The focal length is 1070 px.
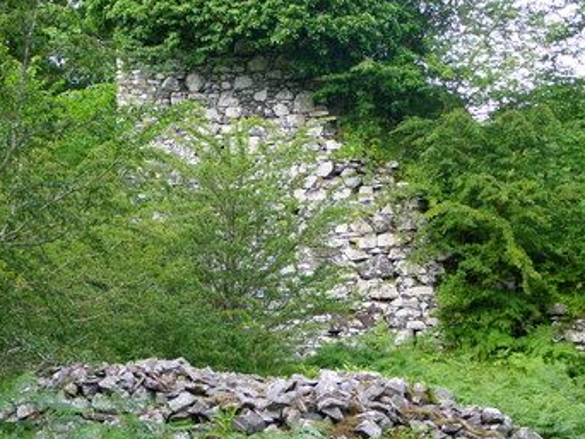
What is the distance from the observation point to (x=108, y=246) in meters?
9.60

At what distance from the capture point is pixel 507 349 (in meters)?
15.8

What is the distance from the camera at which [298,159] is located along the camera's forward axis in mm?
13747

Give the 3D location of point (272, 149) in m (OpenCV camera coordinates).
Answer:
(-0.27, -0.97, 14.76)

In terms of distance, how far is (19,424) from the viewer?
20.4 ft

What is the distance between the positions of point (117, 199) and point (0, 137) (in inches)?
63.8

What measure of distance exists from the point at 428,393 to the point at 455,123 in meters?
8.34

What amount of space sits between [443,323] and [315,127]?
3.68m

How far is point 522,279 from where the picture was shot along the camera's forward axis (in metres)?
16.1

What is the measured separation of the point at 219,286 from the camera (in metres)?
12.4

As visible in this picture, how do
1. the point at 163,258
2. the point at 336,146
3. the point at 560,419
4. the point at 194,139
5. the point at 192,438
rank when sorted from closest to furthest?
the point at 192,438, the point at 560,419, the point at 163,258, the point at 194,139, the point at 336,146

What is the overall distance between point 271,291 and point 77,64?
5939 millimetres

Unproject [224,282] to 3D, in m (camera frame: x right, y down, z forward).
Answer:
(-0.78, 0.74, 12.38)

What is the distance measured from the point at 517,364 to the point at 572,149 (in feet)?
13.4

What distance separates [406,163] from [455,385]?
229 inches

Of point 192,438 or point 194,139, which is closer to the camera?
point 192,438

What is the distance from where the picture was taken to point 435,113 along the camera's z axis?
1744cm

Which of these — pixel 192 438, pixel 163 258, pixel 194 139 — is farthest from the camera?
pixel 194 139

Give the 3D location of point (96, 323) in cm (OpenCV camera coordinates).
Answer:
(-147, 78, 800)

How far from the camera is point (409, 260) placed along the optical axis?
16428 millimetres

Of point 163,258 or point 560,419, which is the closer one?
point 560,419

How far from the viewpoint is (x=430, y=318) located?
16568mm
